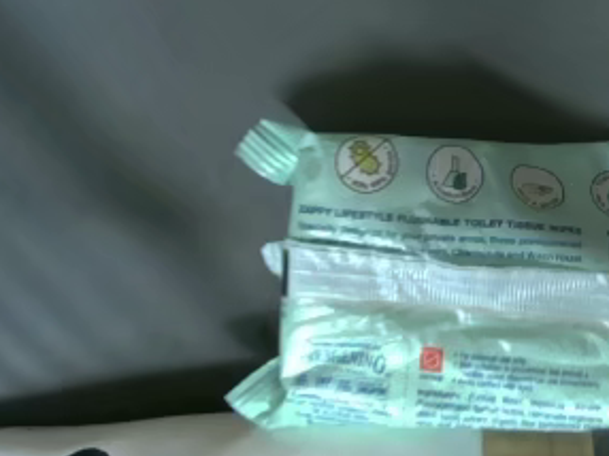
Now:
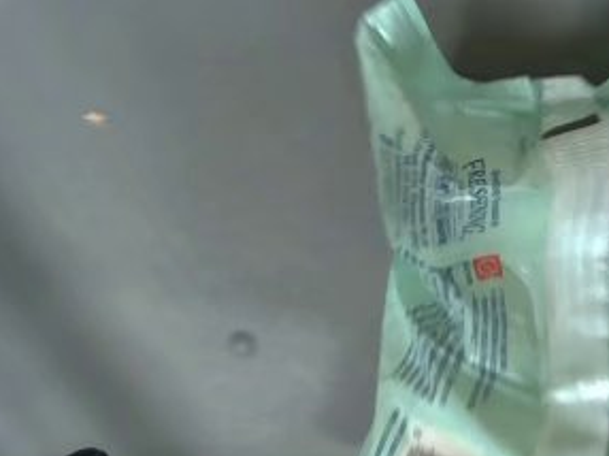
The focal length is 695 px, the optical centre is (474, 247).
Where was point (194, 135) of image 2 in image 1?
out of view
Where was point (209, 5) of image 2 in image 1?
out of view
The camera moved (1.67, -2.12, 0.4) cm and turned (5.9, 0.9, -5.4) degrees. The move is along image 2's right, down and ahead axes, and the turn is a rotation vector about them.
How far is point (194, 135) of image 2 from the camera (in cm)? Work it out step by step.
Match in image 1: out of view, so can't triangulate
Depth ≈ 16.4 cm
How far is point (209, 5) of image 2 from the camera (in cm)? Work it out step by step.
Match in image 1: out of view, so can't triangulate
Depth ≈ 15.8 cm
